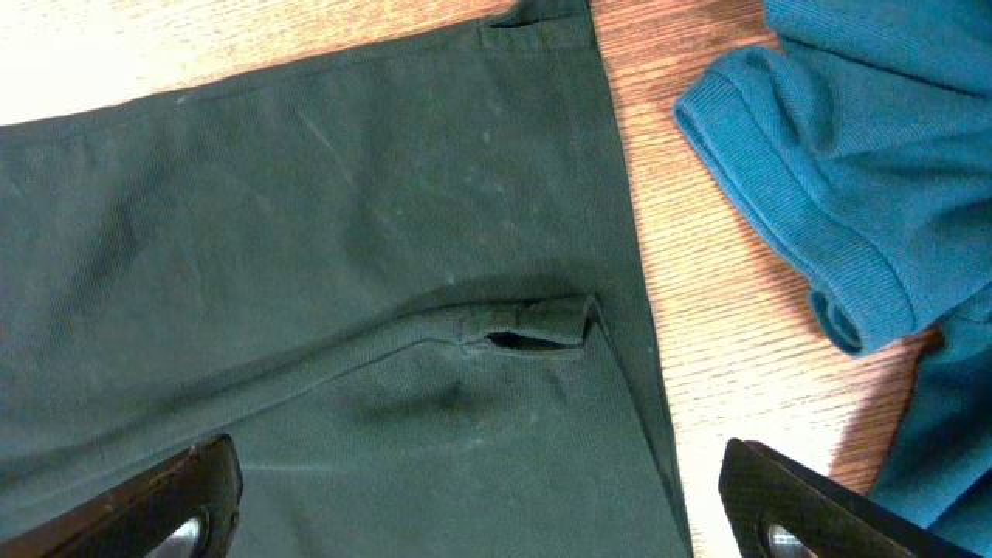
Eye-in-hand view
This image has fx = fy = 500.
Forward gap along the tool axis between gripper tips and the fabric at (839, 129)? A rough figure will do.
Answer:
The fabric at (839, 129): 112mm.
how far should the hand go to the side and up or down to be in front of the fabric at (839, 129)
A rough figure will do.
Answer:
You'd go 123mm to the right and 45mm up.
